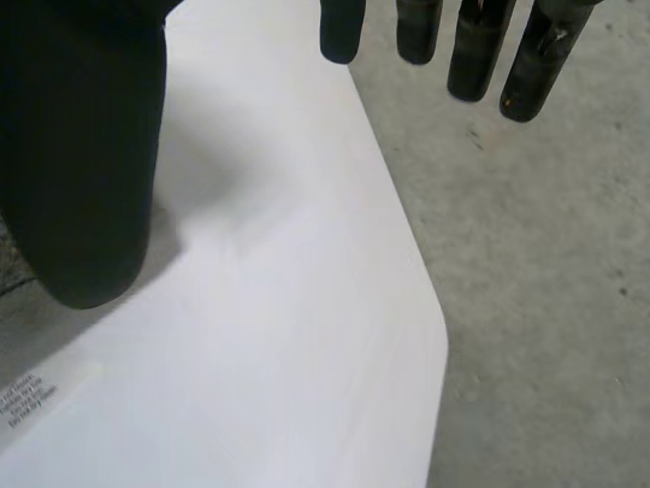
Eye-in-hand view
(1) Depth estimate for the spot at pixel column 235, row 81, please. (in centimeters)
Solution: About 30.7 cm.
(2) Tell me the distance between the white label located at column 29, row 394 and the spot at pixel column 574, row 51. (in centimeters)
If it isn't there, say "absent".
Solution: About 53.4 cm.
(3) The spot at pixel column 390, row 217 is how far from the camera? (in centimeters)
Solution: About 52.8 cm.
